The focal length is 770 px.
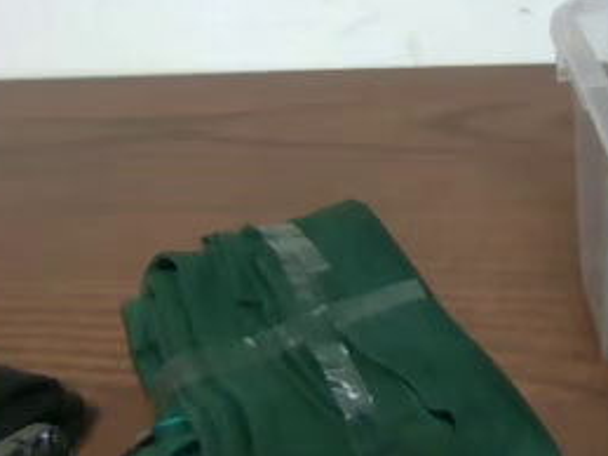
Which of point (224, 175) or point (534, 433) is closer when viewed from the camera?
point (534, 433)

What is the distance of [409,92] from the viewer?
0.569m

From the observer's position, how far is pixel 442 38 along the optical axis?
1.909ft

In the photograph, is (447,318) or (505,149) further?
(505,149)

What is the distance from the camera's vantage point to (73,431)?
332 mm

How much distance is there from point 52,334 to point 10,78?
0.363 metres

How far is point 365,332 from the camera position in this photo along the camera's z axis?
0.301m

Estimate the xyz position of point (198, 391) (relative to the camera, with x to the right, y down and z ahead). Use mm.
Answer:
(-35, 56, 274)

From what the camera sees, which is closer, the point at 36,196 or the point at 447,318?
the point at 447,318

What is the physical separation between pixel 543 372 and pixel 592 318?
0.143 ft

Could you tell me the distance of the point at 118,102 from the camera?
0.621m

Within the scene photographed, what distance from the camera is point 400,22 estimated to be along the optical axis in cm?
58.2

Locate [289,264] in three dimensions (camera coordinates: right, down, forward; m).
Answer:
(-0.005, 0.015, 0.334)

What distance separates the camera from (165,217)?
0.470 metres

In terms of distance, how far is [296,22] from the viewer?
60.2 cm

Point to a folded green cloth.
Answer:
[336, 365]

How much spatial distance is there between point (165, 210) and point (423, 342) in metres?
0.227

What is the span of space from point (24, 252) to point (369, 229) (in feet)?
0.673
